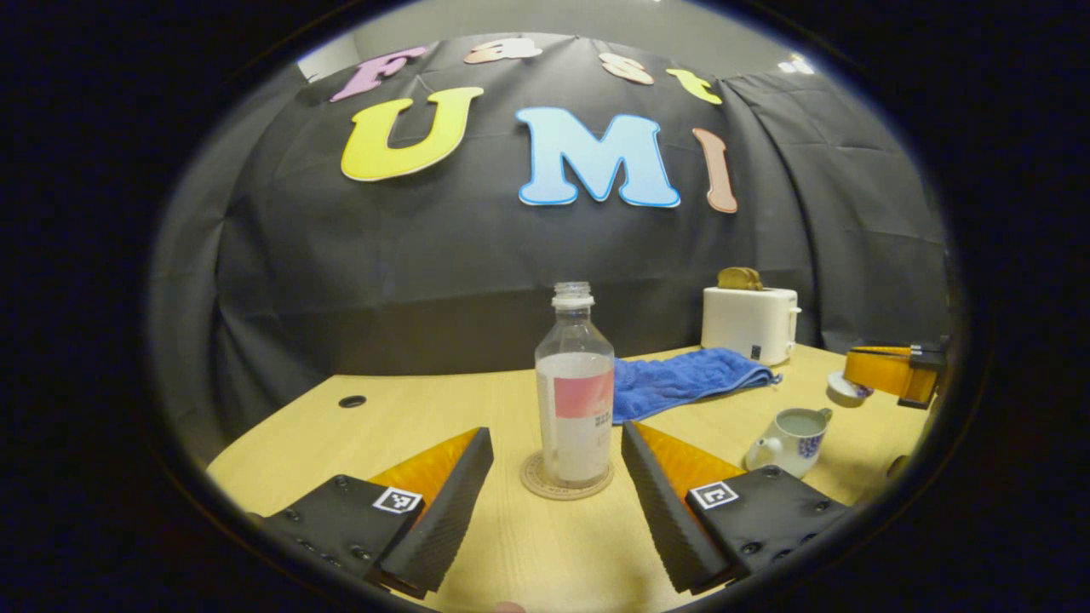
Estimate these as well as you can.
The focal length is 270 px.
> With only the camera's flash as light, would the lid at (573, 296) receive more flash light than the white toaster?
Yes.
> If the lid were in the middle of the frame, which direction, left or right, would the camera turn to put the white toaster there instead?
Right.
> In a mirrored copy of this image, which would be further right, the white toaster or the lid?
The lid.
